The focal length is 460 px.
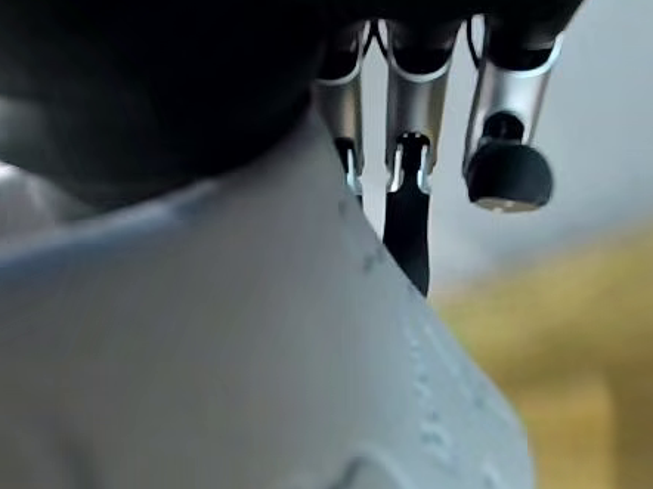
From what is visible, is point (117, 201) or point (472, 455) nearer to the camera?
point (117, 201)

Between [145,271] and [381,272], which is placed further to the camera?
[381,272]

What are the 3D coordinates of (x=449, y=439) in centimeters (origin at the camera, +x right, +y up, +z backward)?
(2.4, -3.8, -8.9)

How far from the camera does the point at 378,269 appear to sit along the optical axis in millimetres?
84

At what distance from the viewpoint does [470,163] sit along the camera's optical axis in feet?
0.416

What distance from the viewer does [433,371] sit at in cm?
9.0

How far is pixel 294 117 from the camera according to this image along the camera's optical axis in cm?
6.8

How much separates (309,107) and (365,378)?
0.044 meters

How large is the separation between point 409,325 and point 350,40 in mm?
65

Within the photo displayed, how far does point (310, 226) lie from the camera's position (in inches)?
2.87

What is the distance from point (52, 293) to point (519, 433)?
4.13 inches

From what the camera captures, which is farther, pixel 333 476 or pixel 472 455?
pixel 472 455

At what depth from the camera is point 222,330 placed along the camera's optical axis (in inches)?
2.49

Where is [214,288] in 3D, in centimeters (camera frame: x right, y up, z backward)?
(-1.5, -0.6, -6.4)

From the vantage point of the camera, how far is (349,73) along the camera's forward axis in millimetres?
118

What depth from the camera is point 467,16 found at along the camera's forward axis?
0.070m

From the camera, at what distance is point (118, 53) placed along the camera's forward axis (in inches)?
1.91

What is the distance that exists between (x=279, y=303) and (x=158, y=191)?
0.077ft

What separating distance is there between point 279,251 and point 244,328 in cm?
1.3

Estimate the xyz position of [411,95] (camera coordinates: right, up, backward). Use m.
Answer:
(0.023, 0.040, -0.128)

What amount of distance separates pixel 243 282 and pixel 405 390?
0.037m
